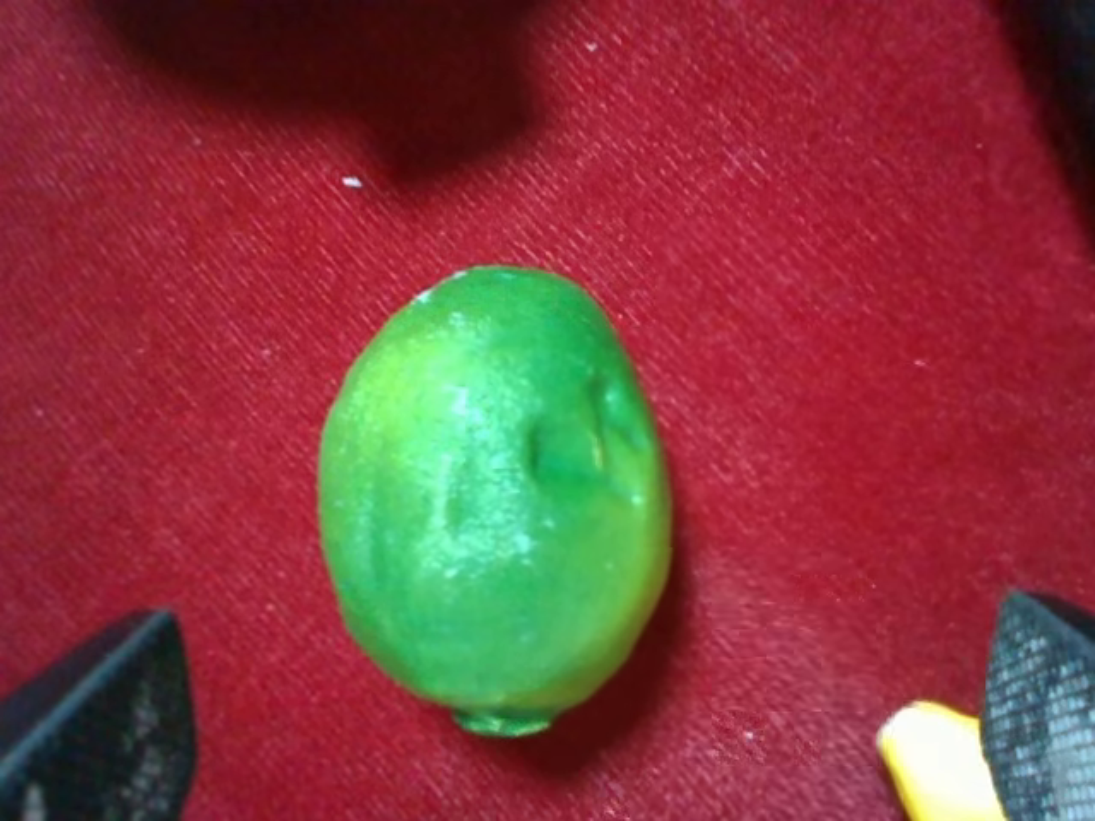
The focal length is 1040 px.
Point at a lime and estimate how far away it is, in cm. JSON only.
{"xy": [497, 488], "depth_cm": 16.3}
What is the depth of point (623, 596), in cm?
17.2
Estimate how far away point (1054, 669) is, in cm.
10.7
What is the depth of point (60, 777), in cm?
10.1
